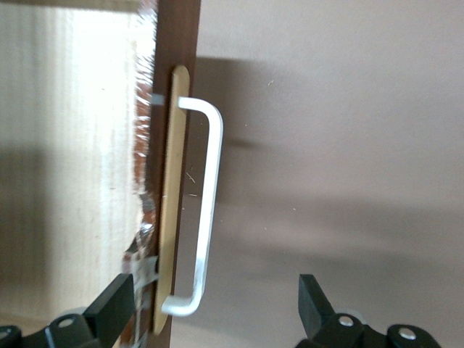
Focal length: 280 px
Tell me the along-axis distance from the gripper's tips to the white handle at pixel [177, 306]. 1.3 inches.
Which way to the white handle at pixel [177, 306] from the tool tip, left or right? Left.
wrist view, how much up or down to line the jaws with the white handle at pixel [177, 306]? Down 1.3 inches.
